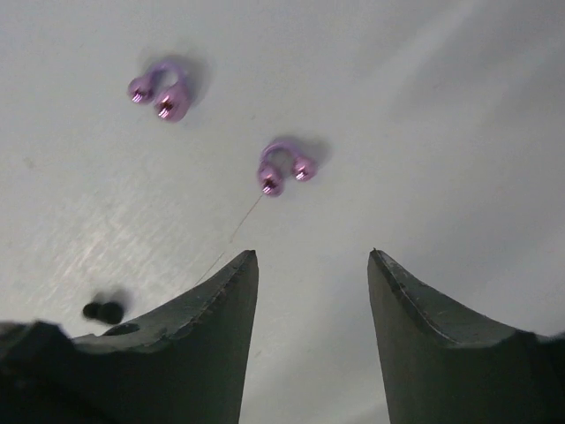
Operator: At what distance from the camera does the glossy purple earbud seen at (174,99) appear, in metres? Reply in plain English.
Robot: The camera sees the glossy purple earbud seen at (174,99) at a depth of 0.177 m.
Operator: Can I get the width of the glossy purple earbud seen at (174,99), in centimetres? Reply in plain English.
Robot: The real-world width of the glossy purple earbud seen at (174,99) is close to 2.6 cm.
